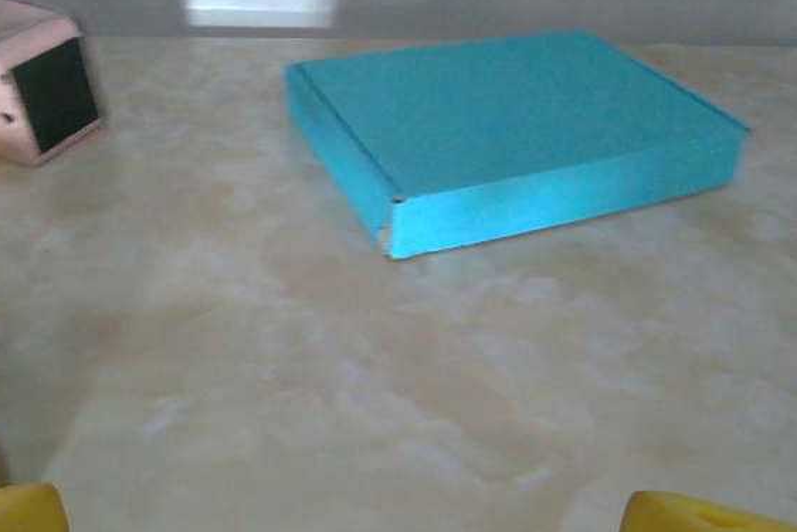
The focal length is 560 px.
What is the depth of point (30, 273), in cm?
21.9
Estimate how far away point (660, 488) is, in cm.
17.1
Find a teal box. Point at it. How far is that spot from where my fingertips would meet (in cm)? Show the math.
Where the fingertips would meet: pixel (342, 517), depth ≈ 9.4 cm
Teal box: pixel (481, 139), depth ≈ 25.0 cm
Ahead = object depth − fingertip depth = 25.0 − 9.4 = 15.6 cm
Right of the fingertips ≈ 6.4 cm
Down from the fingertips ≈ -11.2 cm
Distance = √(ahead² + right² + down²) = √(15.6² + 6.4² + (-11.2)²) = 20.2 cm
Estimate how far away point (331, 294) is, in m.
0.220
